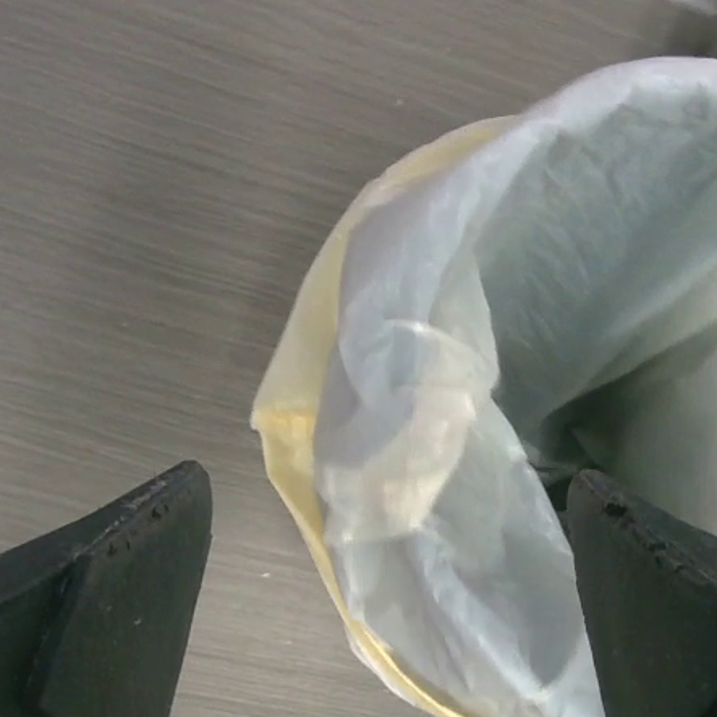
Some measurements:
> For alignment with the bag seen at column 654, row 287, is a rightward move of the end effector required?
yep
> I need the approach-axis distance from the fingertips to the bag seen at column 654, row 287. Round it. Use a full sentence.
Ignoring sideways offset, the bag seen at column 654, row 287 is ahead of the fingertips along the tool axis by 0.16 m.
